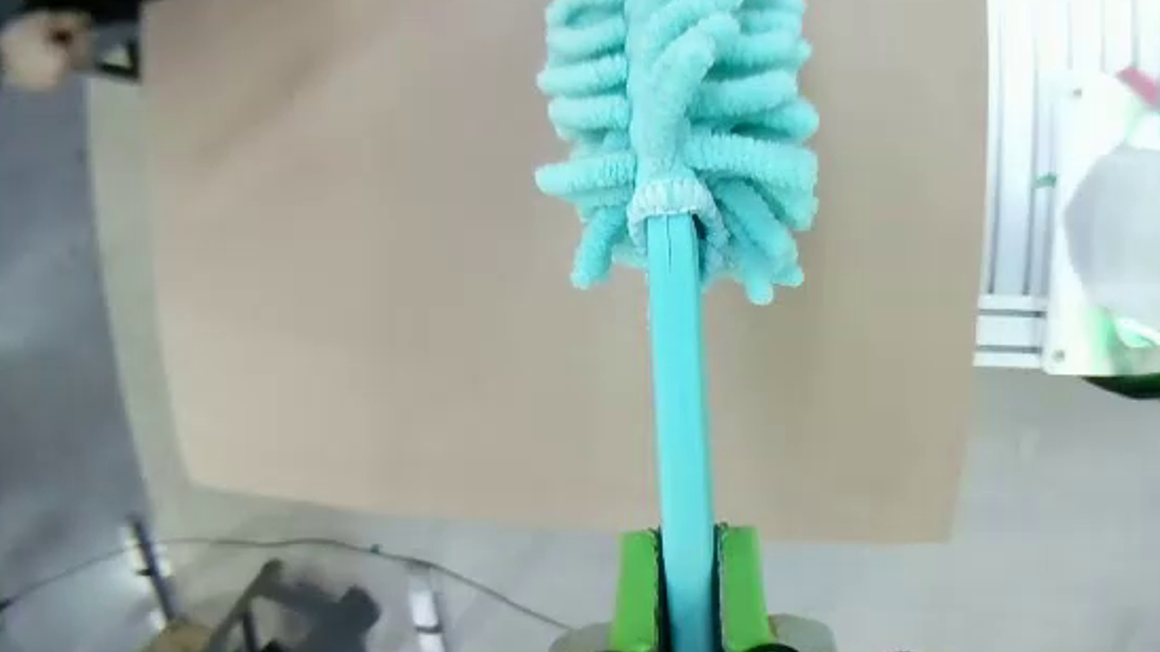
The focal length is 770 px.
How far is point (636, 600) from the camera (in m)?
0.13
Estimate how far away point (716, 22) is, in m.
0.14
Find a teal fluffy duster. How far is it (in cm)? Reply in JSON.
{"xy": [678, 49], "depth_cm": 13.6}
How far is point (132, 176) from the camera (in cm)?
147.2
